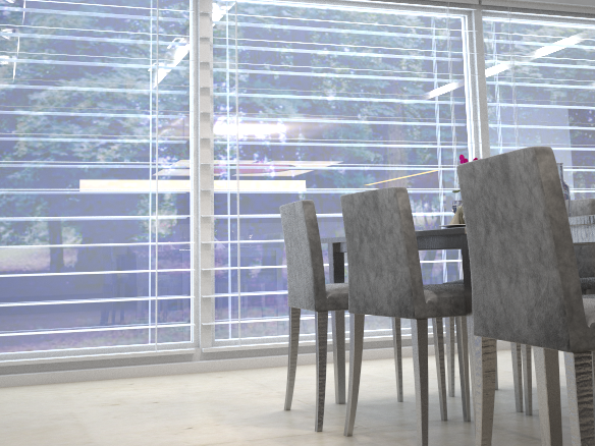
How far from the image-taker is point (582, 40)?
5824 mm

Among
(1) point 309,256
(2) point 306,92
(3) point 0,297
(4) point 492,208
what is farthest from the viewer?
(2) point 306,92

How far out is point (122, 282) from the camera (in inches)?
189

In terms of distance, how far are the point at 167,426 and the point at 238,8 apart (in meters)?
2.64

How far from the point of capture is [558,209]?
1671mm

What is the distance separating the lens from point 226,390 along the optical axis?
13.4 feet

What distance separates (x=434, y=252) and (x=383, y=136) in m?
0.75

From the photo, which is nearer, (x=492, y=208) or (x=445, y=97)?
(x=492, y=208)

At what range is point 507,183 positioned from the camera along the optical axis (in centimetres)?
180

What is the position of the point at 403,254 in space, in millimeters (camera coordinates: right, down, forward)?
(308, 88, 2629)

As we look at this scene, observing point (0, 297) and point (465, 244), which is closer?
point (465, 244)

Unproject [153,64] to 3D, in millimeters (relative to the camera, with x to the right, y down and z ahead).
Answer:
(-790, -865, 4897)

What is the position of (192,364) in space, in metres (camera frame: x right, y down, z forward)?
(-0.53, 0.71, 4.74)

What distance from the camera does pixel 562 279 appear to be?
5.44 ft

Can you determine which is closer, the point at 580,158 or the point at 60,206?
the point at 60,206

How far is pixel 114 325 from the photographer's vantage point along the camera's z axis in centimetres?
479

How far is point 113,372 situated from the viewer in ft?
15.1

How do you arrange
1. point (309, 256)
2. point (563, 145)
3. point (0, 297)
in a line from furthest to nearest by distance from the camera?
point (563, 145) > point (0, 297) > point (309, 256)

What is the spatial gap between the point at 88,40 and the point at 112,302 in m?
1.39

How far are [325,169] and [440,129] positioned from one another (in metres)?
0.80

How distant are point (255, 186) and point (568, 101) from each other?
2109 mm

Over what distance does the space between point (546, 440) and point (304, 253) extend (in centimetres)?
125

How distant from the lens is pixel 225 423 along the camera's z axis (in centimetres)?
328
